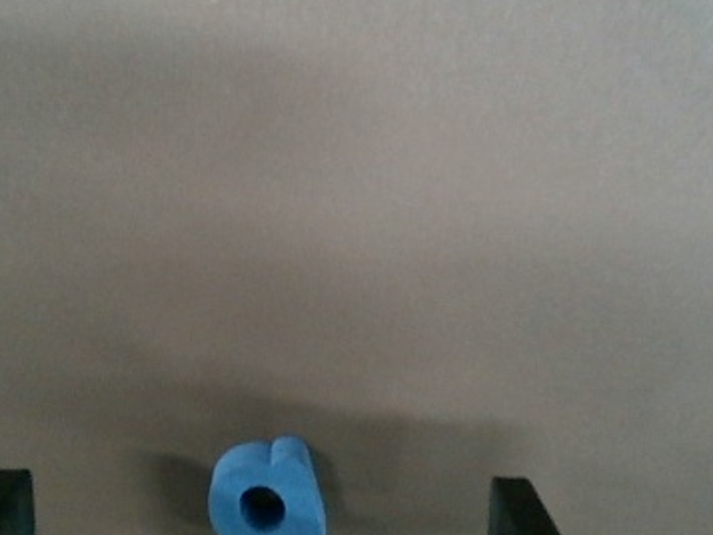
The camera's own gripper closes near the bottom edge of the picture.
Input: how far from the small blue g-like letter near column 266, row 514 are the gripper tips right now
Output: 0.2 in.
